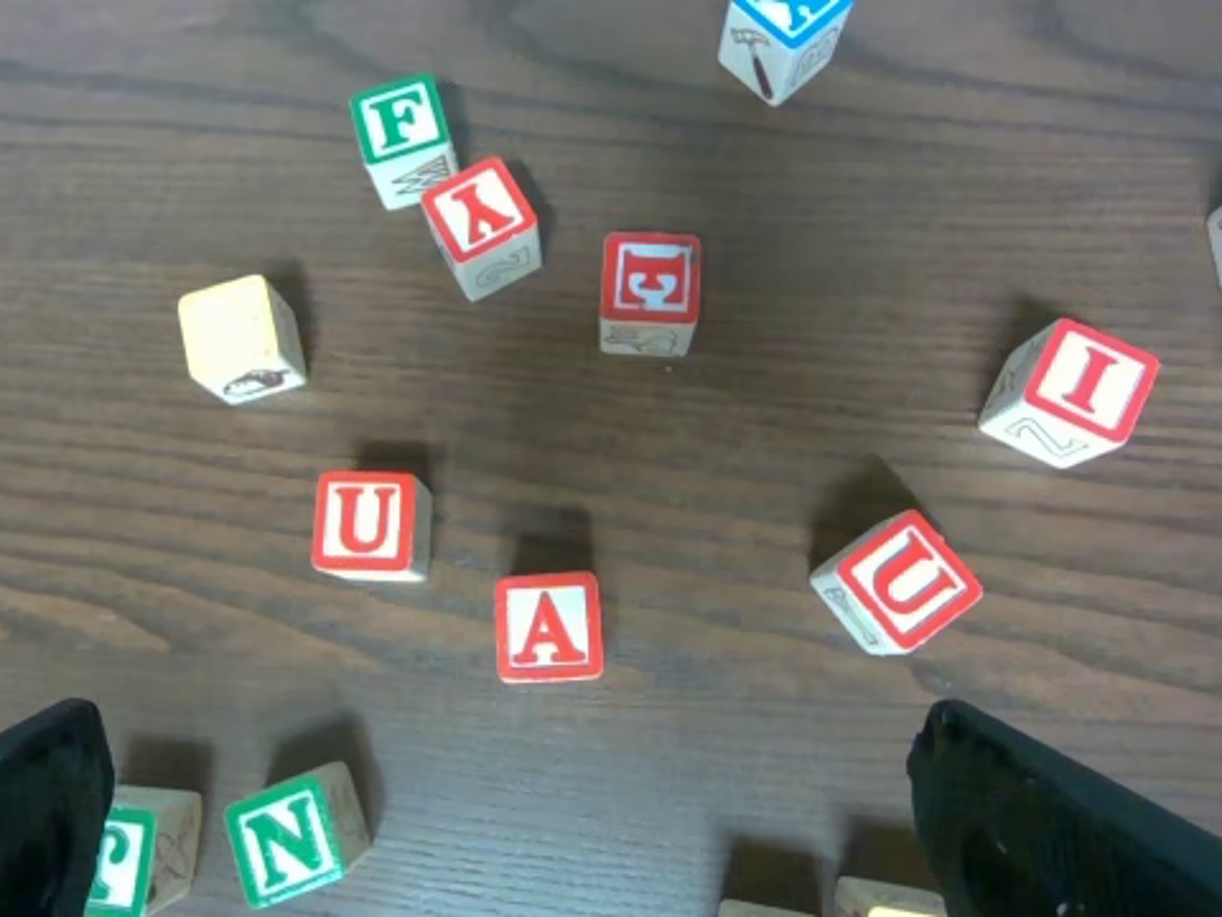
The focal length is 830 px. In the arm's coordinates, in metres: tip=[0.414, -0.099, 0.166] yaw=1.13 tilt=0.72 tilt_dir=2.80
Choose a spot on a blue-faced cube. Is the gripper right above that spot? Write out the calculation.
Blue-faced cube: pixel (782, 52)
Going straight down, the gripper lands at: (540, 708)
Gap right in the picture: about 0.083 m
Gap up in the picture: about 0.214 m
Picture right, in the arm's axes = (cos(yaw), sin(yaw)) = (cos(1.13), sin(1.13)) = (0.427, 0.904)
Picture up, in the arm's axes = (-sin(yaw), cos(yaw)) = (-0.904, 0.427)
Move = gap right * picture right + gap up * picture up = 0.083 * (0.427, 0.904) + 0.214 * (-0.904, 0.427) = (-0.158, 0.166) m
Goal = tip + move = (0.414, -0.099) + (-0.158, 0.166) = (0.256, 0.067) m
Distance to move = sqrt((-0.158)^2 + 0.166^2) = 0.229 m
Lined up (within 0.02 m)? 0.229 >= 0.02, so no
